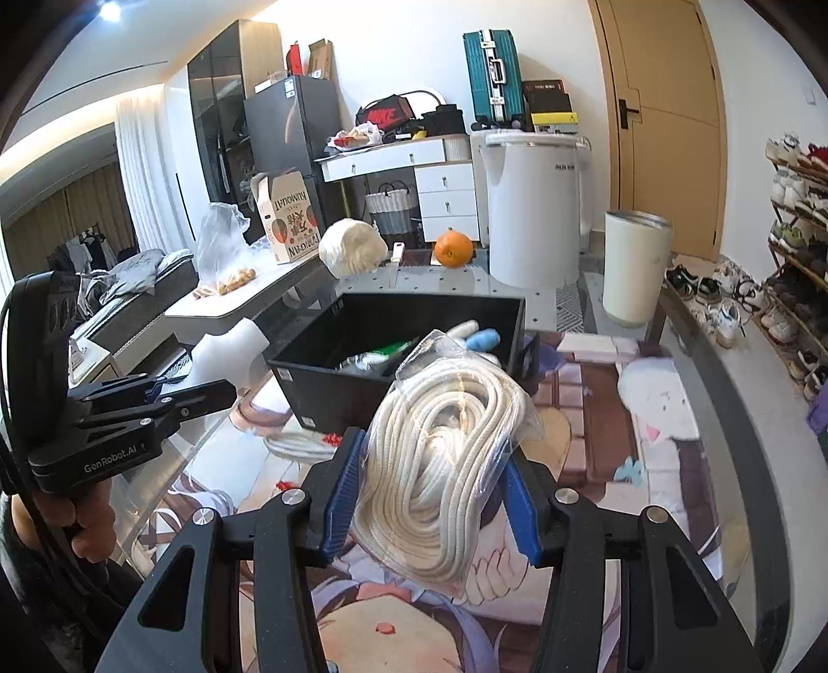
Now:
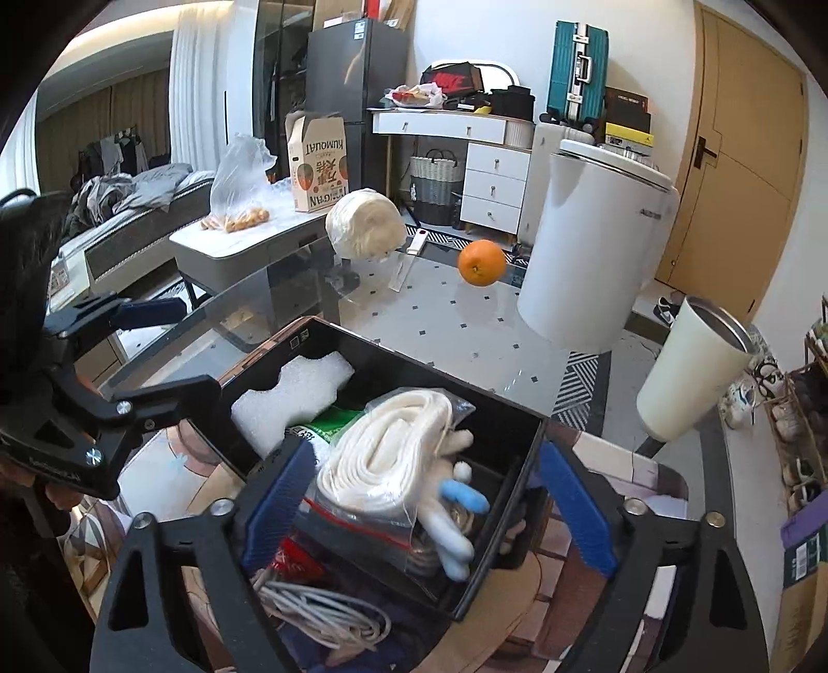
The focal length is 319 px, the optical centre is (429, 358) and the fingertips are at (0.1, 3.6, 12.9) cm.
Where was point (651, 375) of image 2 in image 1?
[605, 281]
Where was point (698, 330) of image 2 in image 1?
[620, 228]
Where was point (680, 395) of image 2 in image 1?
[629, 282]
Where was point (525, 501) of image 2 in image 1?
[526, 357]
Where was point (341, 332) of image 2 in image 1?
[370, 296]
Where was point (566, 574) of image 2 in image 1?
[588, 417]
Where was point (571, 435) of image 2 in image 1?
[558, 336]
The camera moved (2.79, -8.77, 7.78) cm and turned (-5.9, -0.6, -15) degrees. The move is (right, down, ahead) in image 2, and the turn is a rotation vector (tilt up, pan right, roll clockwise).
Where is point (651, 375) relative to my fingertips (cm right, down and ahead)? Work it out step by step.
Same point in image 1: (605, 281)
Lens distortion: too large to triangulate
Depth ≈ 25.6 cm
Right of the camera ≈ 21.7 cm
Down from the camera ≈ 1.7 cm
Offset = (right, down, depth) - fingertips = (21.7, 1.7, 25.6) - (0.1, 3.6, 12.9) = (21.6, -1.9, 12.7) cm
Would the fingertips close on that exact spot? no
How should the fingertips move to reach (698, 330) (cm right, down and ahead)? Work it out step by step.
Same point in image 1: (620, 228)
Lens distortion: too large to triangulate
Depth ≈ 18.2 cm
Right of the camera ≈ 21.1 cm
Down from the camera ≈ -2.2 cm
Offset = (right, down, depth) - fingertips = (21.1, -2.2, 18.2) - (0.1, 3.6, 12.9) = (21.0, -5.8, 5.3) cm
Would the fingertips close on that exact spot? no
